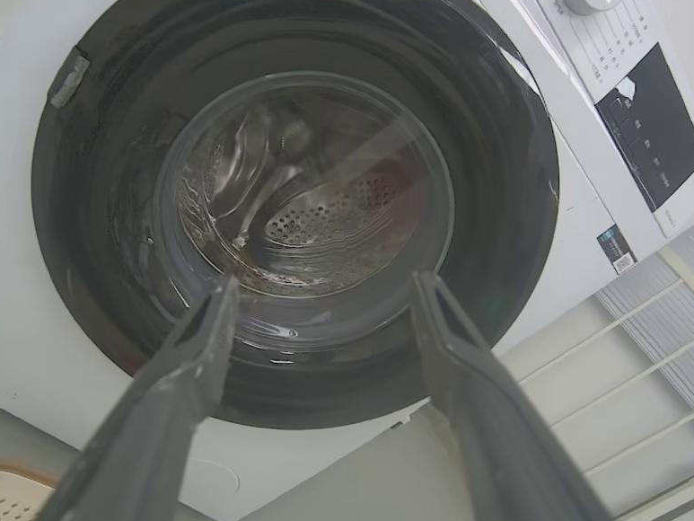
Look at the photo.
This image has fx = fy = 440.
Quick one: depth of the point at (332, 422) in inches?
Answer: 20.9
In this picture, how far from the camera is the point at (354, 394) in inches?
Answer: 20.6
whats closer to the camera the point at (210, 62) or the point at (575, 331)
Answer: point at (210, 62)
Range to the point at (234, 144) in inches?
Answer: 17.9
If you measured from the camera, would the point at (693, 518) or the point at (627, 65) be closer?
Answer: point at (627, 65)
